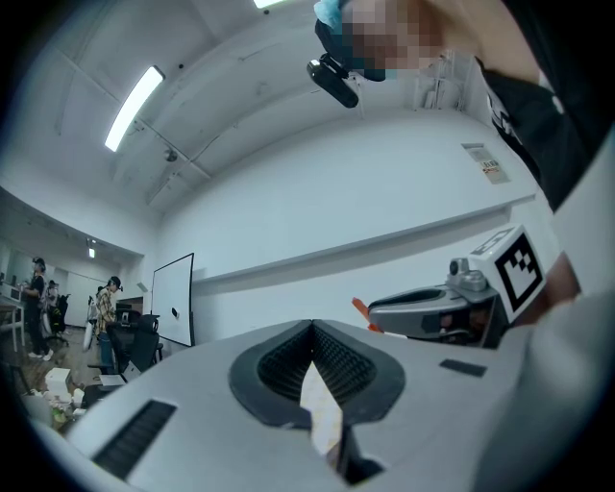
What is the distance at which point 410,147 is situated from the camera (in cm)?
106.8

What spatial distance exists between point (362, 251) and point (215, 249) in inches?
56.17

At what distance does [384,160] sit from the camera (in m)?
1.103

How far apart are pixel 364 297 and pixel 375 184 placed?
2.897 ft

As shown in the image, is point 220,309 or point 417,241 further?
point 220,309

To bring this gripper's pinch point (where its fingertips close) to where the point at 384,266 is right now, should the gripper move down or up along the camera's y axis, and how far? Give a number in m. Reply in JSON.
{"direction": "down", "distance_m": 0.089}

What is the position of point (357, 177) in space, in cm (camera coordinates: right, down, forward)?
(41.8, -59.8, 112.9)

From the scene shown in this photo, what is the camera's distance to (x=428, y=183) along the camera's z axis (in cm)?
93.3

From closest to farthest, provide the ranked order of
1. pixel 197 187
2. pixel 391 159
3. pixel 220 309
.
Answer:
1. pixel 391 159
2. pixel 220 309
3. pixel 197 187

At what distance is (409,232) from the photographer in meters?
0.942

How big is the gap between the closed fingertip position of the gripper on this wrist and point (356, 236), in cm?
93.7

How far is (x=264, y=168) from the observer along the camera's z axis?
152.3 cm

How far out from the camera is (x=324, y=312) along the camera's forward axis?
1028mm

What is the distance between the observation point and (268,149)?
5.379 ft

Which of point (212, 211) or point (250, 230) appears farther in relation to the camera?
point (212, 211)

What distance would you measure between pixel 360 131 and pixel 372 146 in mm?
312

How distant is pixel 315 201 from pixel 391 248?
710 millimetres

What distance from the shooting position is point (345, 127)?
4.510 feet

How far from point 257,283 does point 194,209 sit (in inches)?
62.94

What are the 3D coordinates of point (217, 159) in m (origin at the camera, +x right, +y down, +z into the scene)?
(-1.298, -1.263, 1.680)

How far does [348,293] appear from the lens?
1018 mm

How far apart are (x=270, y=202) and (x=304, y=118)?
3.894 feet

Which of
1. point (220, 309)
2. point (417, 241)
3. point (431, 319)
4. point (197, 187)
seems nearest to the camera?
point (431, 319)

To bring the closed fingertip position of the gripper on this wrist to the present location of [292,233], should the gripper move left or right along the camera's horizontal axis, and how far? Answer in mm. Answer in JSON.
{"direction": "left", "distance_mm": 136}

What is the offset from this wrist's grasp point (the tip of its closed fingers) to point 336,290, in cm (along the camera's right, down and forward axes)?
(20.1, 27.1, 93.9)

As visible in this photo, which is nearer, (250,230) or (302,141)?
(250,230)

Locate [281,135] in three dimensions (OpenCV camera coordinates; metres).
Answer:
(-0.358, -1.455, 1.582)
